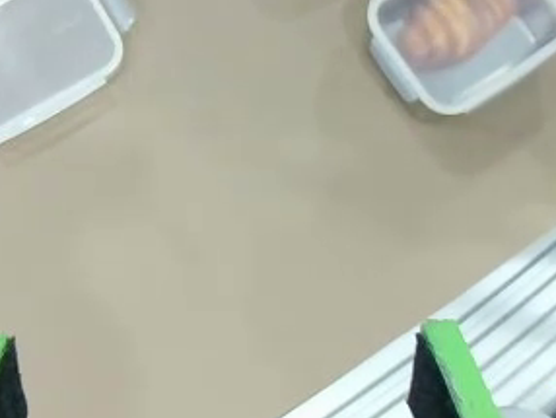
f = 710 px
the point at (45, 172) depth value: 24.0 inches
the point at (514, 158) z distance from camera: 26.3 inches
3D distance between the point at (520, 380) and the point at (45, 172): 22.2 inches
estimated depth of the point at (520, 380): 30.3 inches
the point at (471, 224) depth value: 25.6 inches
